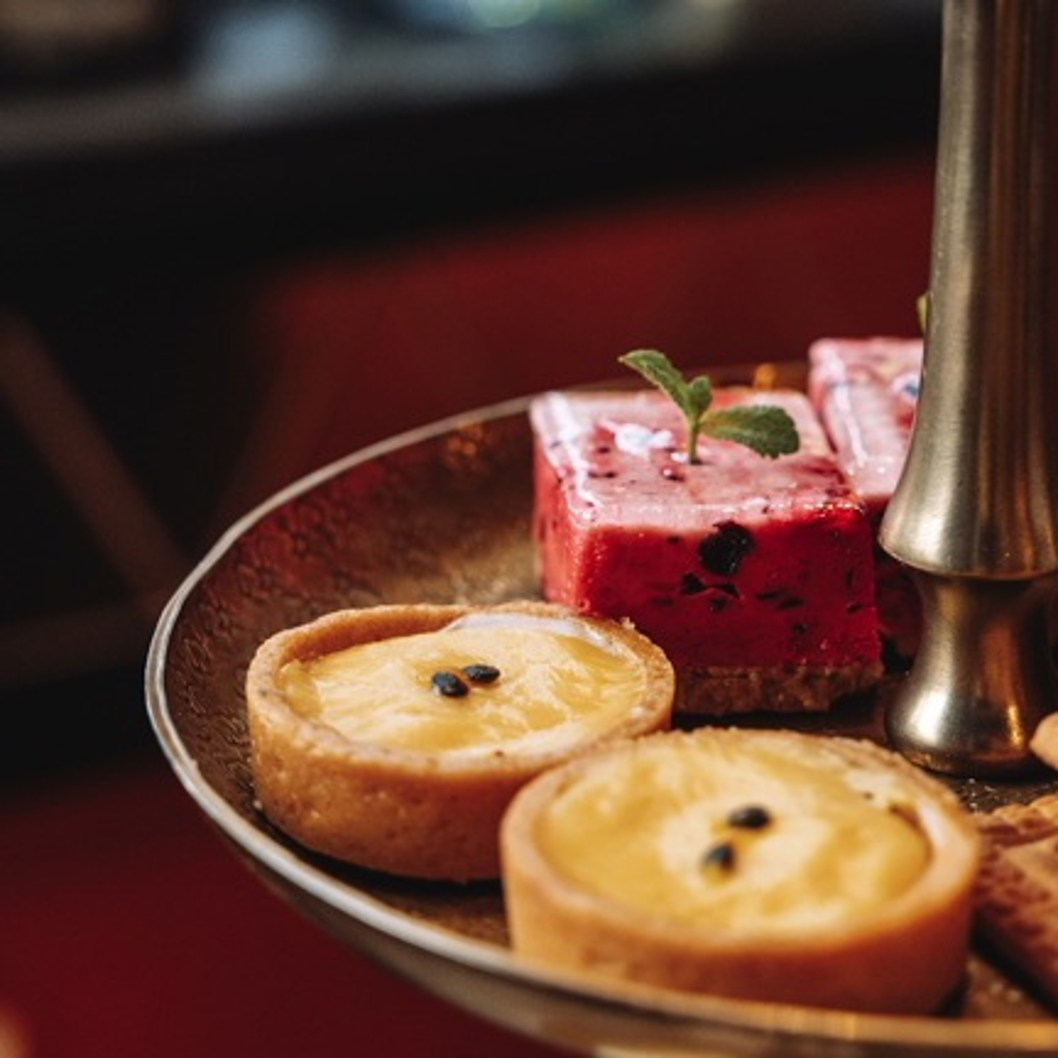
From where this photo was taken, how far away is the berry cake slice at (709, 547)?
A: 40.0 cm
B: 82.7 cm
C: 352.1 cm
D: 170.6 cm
A
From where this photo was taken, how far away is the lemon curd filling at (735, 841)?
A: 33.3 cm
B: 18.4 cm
A
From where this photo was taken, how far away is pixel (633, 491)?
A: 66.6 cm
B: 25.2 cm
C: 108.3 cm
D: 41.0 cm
D
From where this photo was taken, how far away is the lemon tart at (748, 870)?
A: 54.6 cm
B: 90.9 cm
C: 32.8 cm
C
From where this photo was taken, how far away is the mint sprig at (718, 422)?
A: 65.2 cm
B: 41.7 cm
B
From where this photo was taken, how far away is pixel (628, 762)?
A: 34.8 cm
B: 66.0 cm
A
